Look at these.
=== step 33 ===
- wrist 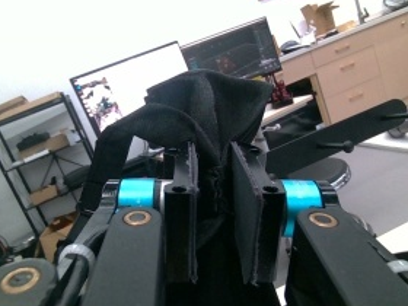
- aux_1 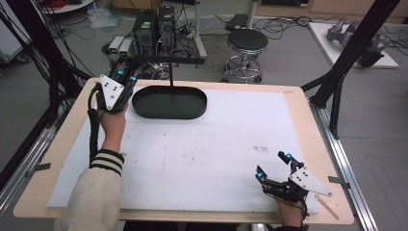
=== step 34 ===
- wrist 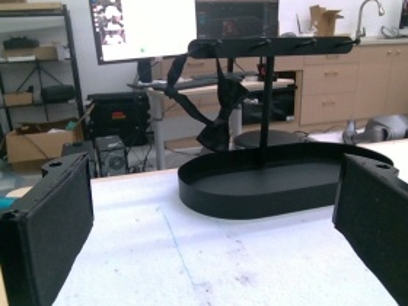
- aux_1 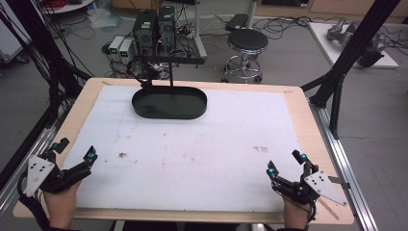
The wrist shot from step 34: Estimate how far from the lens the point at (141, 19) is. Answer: The camera is 1.668 metres from the point at (141, 19).
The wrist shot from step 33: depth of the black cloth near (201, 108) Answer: Looks like 0.098 metres.
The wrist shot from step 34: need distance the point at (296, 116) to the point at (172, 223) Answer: Around 2.856 metres, point to point.
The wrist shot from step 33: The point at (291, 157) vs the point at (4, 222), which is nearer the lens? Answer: It looks like the point at (291, 157) is nearer.
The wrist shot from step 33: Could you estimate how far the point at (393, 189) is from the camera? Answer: Around 1.829 metres.
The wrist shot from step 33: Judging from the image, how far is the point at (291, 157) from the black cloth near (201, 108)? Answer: Straight line: 0.185 metres.
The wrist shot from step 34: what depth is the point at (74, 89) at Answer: Somewhere near 2.729 metres.
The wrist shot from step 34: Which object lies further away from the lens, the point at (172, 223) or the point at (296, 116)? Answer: Looks like the point at (296, 116).
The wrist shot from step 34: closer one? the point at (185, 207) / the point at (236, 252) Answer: The point at (236, 252), it seems.
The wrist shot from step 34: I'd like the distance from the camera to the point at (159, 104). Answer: I'd estimate 1.836 metres.
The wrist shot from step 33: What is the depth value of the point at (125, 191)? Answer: Close to 0.080 metres.
